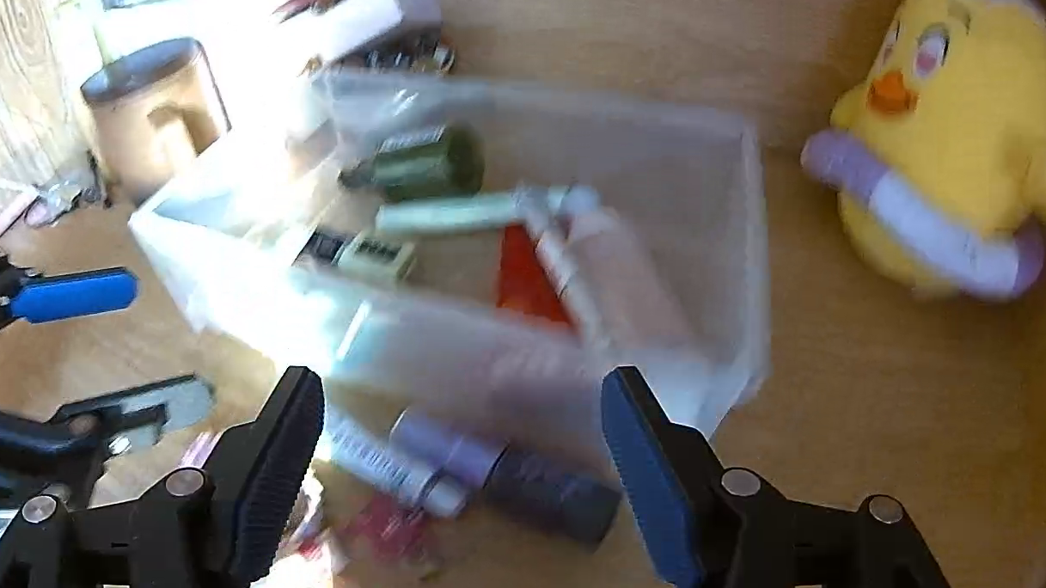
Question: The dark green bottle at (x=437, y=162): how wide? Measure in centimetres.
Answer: 3.7 cm

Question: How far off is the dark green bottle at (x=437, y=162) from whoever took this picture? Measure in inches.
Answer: 10.8 in

